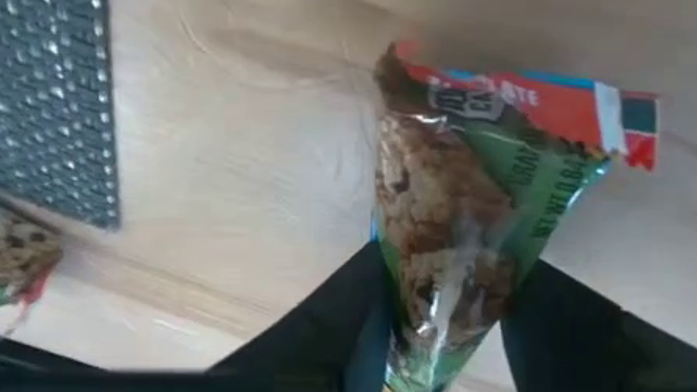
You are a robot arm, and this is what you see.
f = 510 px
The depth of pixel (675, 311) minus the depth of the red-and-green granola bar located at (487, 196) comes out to 45 mm.
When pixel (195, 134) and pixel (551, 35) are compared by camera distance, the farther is pixel (195, 134).
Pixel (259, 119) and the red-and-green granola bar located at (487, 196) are 58 mm apart.
